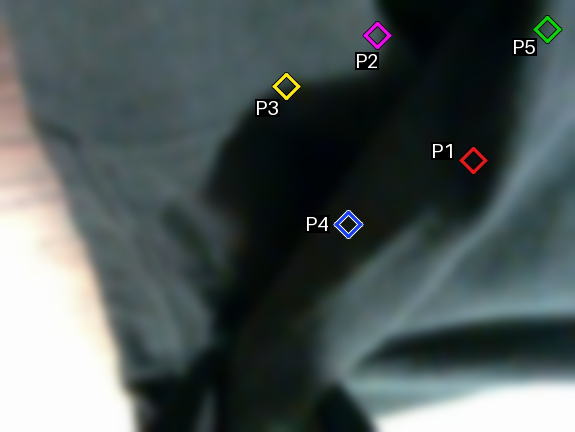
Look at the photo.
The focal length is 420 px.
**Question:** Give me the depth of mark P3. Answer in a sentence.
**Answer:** It's roughly 77 millimeters from the lens.

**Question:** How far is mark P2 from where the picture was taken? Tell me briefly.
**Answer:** 76 millimeters, roughly.

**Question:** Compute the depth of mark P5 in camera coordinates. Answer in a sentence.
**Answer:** It's roughly 76 millimeters from the lens.

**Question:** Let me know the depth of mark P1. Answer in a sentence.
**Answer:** The camera is 83 millimeters from mark P1.

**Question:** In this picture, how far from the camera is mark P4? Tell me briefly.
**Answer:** 87 millimeters from the camera.

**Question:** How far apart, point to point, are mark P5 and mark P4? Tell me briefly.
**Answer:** Just about 50 millimeters.

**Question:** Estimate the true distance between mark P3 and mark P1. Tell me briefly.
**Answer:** Roughly 39 millimeters.

